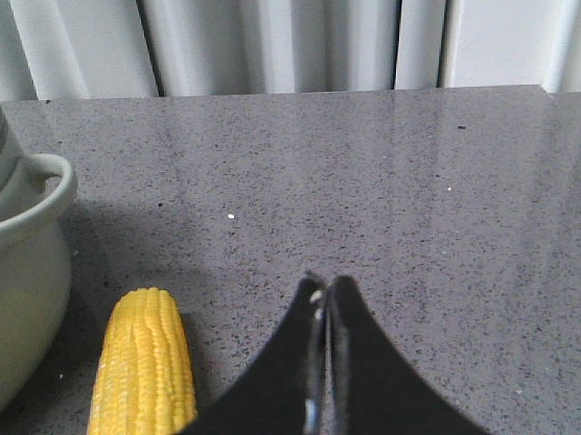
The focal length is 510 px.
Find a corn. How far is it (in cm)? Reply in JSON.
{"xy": [142, 390], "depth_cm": 24.3}
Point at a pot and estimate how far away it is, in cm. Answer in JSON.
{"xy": [28, 255], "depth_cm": 27.3}
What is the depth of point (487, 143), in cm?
52.5
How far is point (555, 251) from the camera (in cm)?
38.6
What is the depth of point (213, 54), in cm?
63.1
